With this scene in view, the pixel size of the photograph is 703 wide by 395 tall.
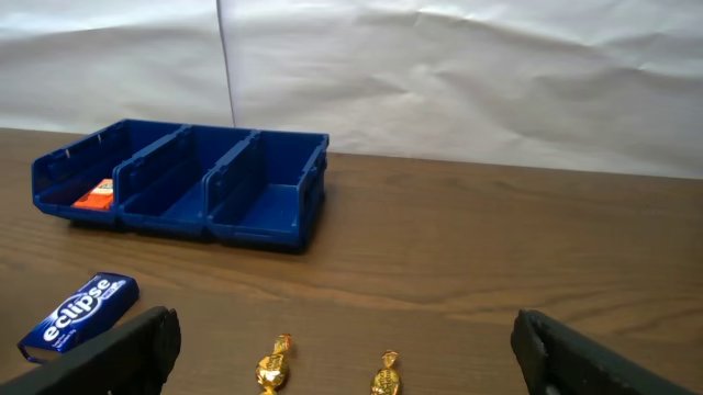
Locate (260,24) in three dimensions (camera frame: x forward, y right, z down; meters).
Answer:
(0.531, -0.132, -0.262)

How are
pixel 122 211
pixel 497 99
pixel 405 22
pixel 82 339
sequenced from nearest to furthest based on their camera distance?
pixel 82 339 → pixel 122 211 → pixel 405 22 → pixel 497 99

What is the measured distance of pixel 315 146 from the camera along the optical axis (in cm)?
47.2

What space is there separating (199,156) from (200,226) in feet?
0.569

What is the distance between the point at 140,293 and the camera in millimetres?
331

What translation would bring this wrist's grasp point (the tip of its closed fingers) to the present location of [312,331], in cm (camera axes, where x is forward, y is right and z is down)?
(20.0, -3.1, 7.9)

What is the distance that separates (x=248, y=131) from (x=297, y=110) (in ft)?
0.432

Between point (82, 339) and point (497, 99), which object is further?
point (497, 99)

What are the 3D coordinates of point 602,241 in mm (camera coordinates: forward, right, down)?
(421, 298, 48)

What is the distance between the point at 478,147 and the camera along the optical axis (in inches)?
23.00

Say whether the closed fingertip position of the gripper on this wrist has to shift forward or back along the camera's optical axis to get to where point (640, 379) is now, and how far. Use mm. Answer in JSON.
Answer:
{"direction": "back", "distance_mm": 37}

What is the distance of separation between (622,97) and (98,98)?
848 mm

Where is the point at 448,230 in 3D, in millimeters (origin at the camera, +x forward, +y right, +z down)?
(433, 119, 36)

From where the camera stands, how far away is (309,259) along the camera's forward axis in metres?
0.380

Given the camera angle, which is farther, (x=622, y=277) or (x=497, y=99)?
(x=497, y=99)

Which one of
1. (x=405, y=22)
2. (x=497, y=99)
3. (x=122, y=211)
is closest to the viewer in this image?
(x=122, y=211)

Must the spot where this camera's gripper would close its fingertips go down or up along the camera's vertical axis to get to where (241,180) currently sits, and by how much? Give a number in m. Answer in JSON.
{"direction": "up", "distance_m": 0.055}

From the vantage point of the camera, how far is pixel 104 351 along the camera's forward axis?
70mm

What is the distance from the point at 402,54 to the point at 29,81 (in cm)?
65.5

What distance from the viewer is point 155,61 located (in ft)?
1.899

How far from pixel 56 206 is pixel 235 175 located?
19.3 cm

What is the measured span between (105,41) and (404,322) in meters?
0.628

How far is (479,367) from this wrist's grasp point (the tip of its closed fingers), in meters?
0.225

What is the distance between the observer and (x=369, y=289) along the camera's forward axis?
345mm

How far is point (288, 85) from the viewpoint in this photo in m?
0.570

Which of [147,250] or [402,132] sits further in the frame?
[402,132]

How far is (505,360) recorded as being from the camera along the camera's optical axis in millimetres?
281
